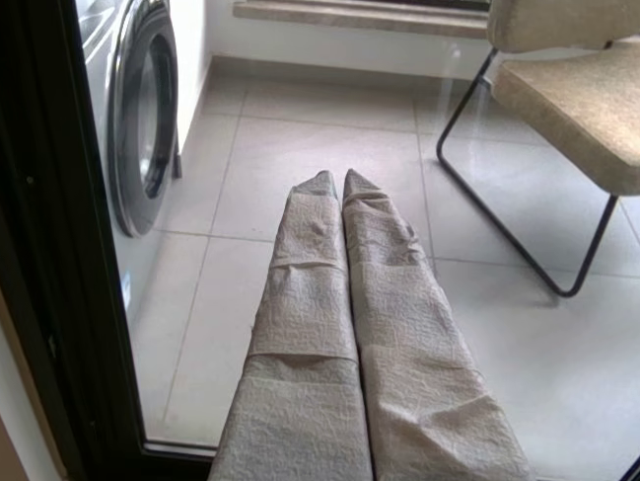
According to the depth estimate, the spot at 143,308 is 1.53m from the camera.
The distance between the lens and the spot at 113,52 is 1.07m.
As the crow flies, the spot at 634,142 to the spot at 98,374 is 1.26m.
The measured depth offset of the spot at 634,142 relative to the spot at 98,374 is 0.50m.
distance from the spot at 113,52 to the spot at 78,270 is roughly 0.42m
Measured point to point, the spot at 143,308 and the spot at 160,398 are 0.25m apart.
